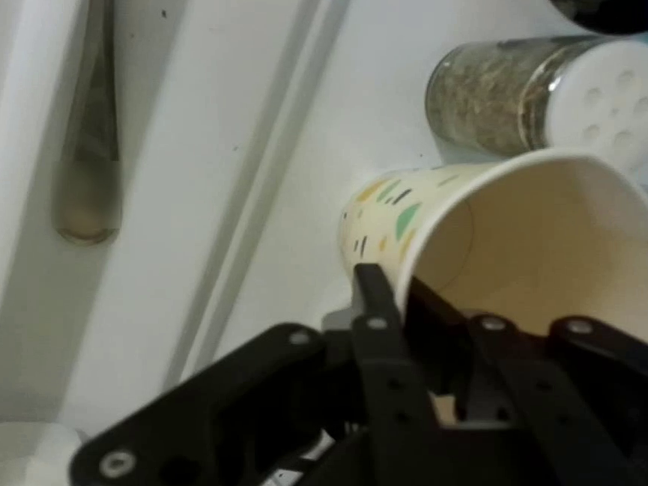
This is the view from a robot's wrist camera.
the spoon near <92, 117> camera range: 20.0 centimetres.
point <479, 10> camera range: 24.9 centimetres.
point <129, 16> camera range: 19.4 centimetres.
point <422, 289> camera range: 15.2 centimetres.
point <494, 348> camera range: 11.9 centimetres.
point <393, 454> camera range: 8.0 centimetres.
